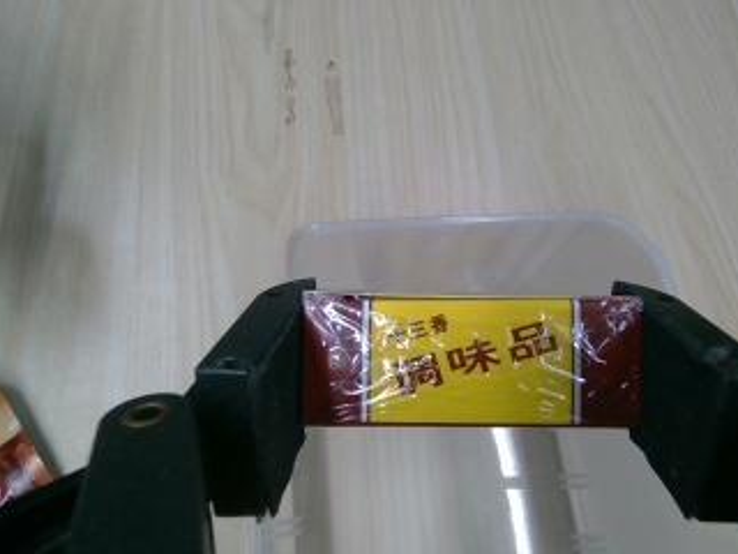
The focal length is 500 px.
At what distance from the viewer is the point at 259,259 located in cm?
24.7

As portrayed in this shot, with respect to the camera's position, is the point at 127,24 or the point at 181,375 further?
the point at 127,24

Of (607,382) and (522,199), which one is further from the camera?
(522,199)

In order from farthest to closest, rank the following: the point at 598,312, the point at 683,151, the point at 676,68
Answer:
the point at 676,68 → the point at 683,151 → the point at 598,312

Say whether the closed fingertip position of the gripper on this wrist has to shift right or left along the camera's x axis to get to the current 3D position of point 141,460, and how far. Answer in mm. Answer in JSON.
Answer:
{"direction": "left", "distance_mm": 44}

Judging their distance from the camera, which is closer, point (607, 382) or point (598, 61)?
point (607, 382)

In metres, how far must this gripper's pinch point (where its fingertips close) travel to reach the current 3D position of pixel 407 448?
0.133

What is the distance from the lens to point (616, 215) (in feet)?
0.898

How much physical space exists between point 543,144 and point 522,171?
2.5cm

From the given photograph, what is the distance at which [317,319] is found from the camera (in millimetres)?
86

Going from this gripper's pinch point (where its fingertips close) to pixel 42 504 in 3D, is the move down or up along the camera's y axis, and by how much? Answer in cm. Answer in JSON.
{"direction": "down", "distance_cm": 2.2}

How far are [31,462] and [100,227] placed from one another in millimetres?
104

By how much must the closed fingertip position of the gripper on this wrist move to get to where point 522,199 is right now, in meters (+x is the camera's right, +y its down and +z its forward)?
(0.066, -0.049, 0.160)

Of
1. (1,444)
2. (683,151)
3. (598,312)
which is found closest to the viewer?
(598,312)

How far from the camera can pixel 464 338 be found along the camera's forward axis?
82mm

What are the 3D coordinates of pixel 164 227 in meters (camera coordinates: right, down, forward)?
(-0.097, -0.024, 0.249)

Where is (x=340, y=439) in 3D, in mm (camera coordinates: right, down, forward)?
(-12, 72, 223)

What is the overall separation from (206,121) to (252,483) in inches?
9.34

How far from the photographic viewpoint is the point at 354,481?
0.714 ft

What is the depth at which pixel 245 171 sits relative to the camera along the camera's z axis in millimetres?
262

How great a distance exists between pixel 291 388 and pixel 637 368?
2.27 inches

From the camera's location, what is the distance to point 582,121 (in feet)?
0.962

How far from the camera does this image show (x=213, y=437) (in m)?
0.070

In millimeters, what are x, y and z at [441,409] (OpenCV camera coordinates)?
(12, 22, 83)

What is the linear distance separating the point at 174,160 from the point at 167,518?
0.238 meters

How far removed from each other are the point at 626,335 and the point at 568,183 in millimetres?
218

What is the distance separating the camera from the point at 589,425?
0.082 m
